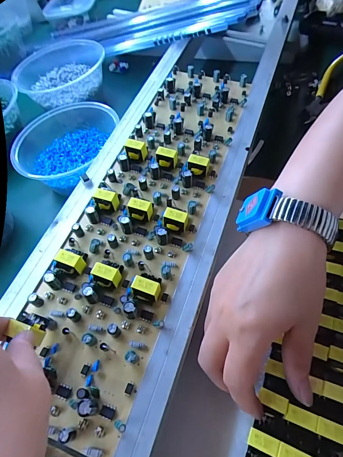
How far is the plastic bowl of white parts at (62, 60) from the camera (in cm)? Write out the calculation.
Edge pixels: (11, 80), (105, 56)
Physical size ≈ 16.1 cm
Size in pixels = √((105 - 11)² + (80 - 56)²) = 97 px
Focal length ≈ 300 px
Depth = focal length · physical size / size in pixels = 300 · 16.1 / 97 = 49.8 cm
